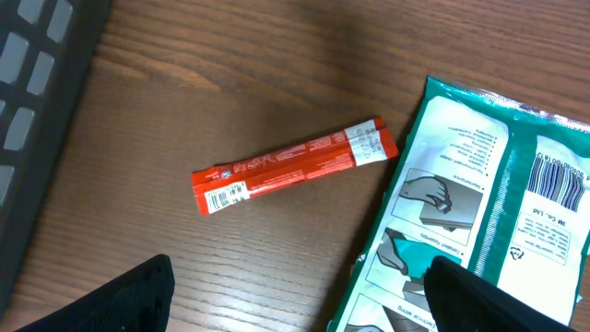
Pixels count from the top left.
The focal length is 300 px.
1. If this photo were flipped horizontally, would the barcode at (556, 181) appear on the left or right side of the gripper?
left
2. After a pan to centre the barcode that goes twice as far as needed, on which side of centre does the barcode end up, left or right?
left
